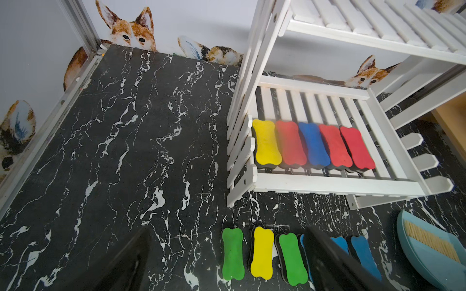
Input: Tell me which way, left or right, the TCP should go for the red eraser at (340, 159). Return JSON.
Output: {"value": "right"}
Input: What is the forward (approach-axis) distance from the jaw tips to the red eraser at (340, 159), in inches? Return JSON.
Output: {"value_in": 5.5}
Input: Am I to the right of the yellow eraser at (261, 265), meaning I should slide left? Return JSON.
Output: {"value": false}
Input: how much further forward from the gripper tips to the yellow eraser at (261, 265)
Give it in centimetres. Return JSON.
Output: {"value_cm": 9.7}
